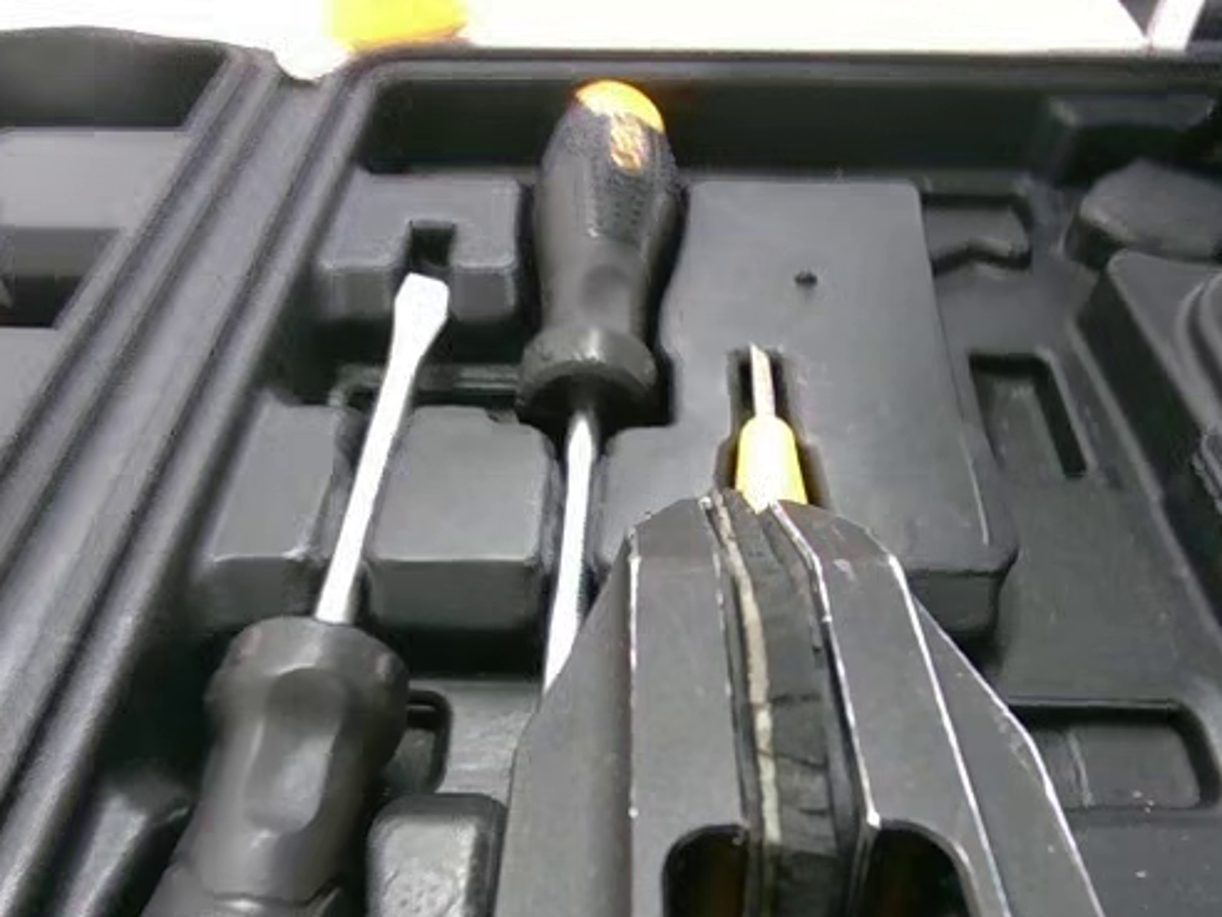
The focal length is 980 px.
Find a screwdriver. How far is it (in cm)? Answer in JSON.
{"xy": [604, 185], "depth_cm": 16.2}
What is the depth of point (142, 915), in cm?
8.5
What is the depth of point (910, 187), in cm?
17.4
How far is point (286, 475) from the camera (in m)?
0.125
